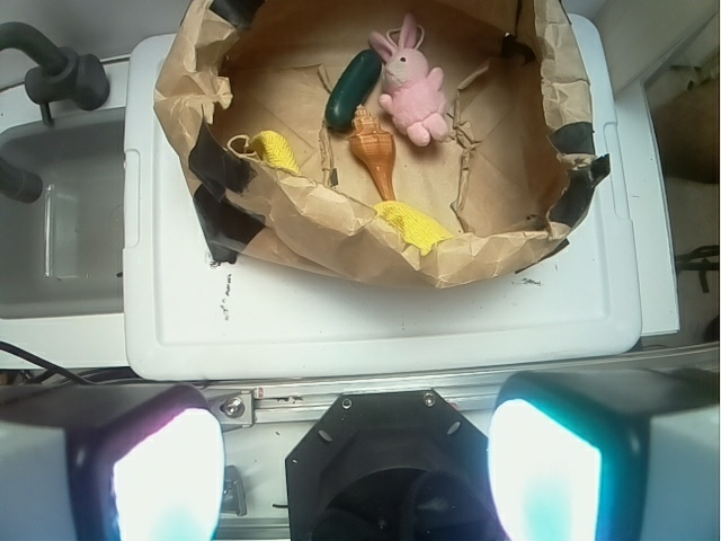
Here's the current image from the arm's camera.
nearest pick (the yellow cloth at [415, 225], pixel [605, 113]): yellow cloth at [415, 225]
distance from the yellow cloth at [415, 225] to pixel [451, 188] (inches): 2
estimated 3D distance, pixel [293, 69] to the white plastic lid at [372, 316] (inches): 8
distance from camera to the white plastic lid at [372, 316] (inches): 11
